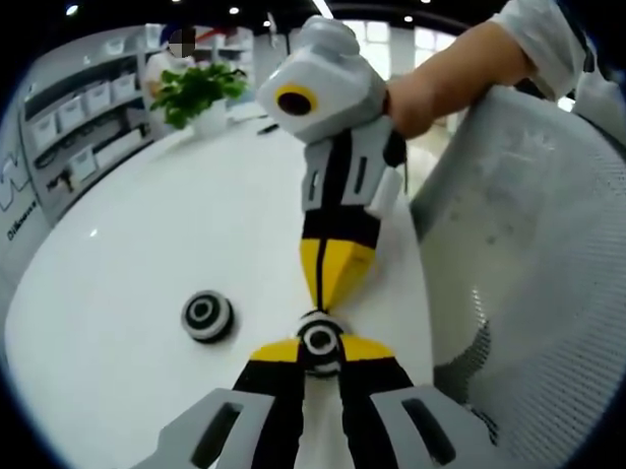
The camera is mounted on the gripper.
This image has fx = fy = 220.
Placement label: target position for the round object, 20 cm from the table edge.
Question: Distance of the metal wheel at pixel column 320, row 339 from the lens? Tell me briefly.
Answer: Somewhere near 12.5 centimeters.

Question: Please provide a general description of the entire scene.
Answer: A wide-angle view shows a white table on which a small round black and grey object rests, while a similar object is held at the jaws of a gripper. A second gripper with a yellow tip reaches in from above, with a person's arm beside it. A green plant, shelves with containers and another person are visible in the background, and a grey mesh surface stands on the right.

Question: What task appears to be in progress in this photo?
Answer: A small round object is being gripped or handed over between two hand-held or robotic grippers above a white table.

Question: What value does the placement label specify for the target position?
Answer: 20 cm

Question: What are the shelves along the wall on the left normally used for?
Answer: Storing and organising items.

